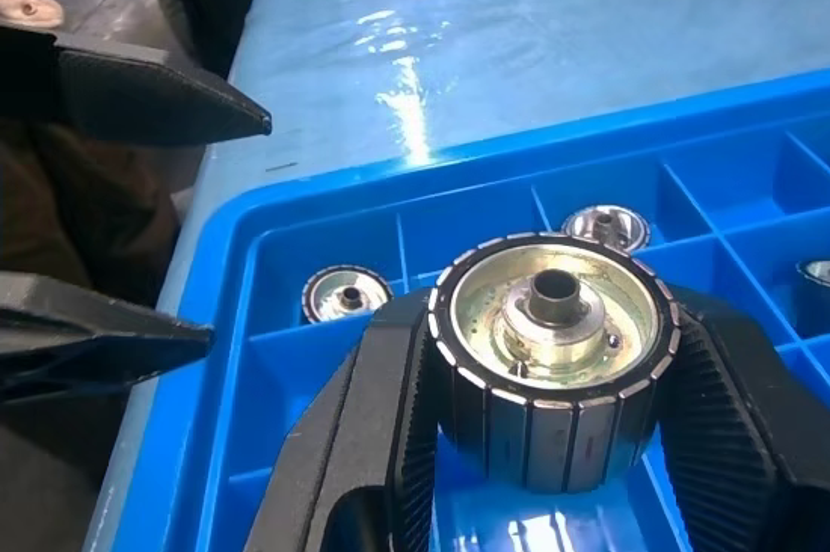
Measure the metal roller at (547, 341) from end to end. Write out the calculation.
Actual span ≈ 3.7 cm
Edge pixels: (507, 479), (577, 239)
Apparent span = √((577 - 507)² + (479 - 239)²) = 250 px
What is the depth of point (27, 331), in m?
0.098
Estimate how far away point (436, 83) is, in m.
0.420
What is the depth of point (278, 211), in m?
0.219
